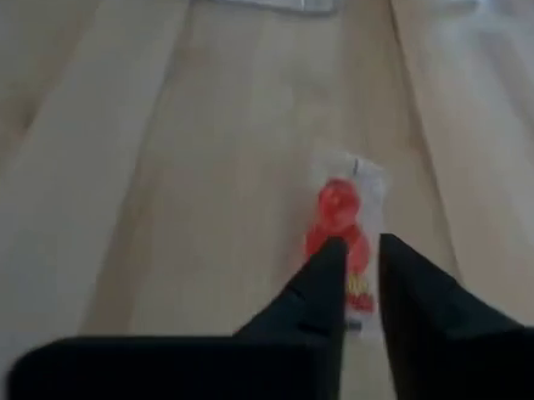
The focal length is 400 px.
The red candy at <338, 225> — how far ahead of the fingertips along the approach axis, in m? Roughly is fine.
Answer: I'd say 0.05m.
